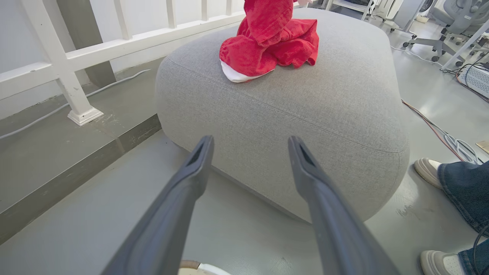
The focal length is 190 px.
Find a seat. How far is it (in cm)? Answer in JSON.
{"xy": [305, 110], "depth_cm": 31.4}
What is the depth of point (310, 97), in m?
0.324
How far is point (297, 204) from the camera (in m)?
0.379
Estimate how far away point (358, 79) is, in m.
0.379
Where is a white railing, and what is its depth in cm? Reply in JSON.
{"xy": [57, 65], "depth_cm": 43.9}
